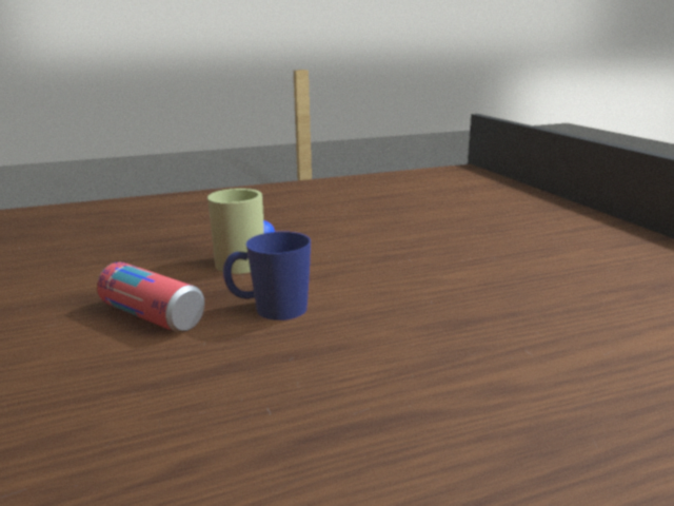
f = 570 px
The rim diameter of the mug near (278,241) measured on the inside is 2.8 inches.
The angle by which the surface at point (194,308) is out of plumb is 0°.
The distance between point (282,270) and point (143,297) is 6.1 inches.
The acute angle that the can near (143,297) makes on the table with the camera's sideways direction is 35°.
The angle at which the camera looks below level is 21°.
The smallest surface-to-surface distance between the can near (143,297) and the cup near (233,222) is 4.5 inches.
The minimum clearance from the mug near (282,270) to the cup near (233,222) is 3.5 inches.
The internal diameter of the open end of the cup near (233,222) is 2.5 inches.
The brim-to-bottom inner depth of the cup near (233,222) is 3.7 inches.
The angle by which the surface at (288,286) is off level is 85°.
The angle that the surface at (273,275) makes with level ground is 85°.
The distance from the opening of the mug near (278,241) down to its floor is 3.1 inches.
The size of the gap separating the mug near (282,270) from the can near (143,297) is 1.2 inches.
